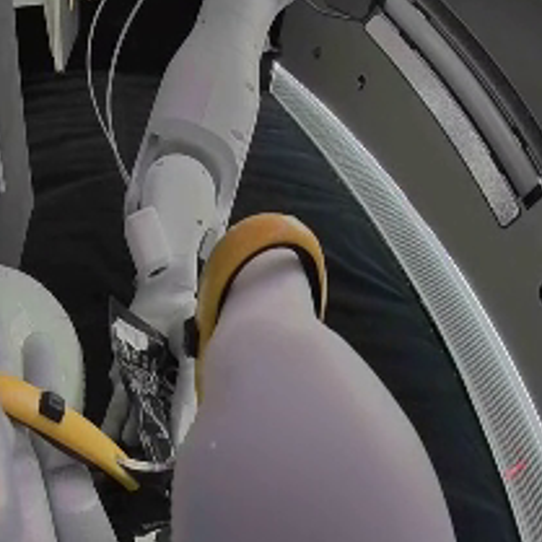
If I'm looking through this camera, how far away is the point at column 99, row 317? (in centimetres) 91 centimetres
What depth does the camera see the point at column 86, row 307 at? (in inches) 37 inches
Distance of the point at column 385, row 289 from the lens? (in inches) 66 inches
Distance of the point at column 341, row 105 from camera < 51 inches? No
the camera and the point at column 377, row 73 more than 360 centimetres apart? No
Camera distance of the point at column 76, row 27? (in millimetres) 1661 millimetres
